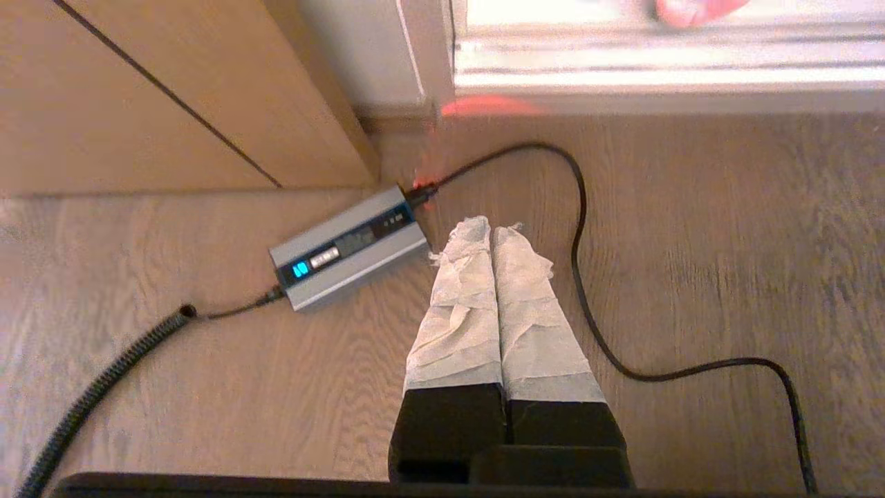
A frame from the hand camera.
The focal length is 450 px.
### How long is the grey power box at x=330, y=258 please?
22 centimetres.

